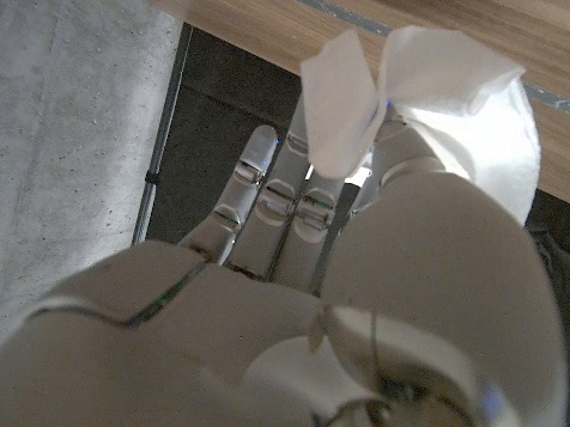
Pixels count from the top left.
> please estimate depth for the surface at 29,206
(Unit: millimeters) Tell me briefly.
The surface at 29,206 sits 541mm from the camera.
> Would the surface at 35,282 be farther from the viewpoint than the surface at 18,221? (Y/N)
Y
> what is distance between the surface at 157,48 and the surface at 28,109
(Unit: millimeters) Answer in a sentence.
In the real scene, the surface at 157,48 and the surface at 28,109 are separated by 272mm, point to point.
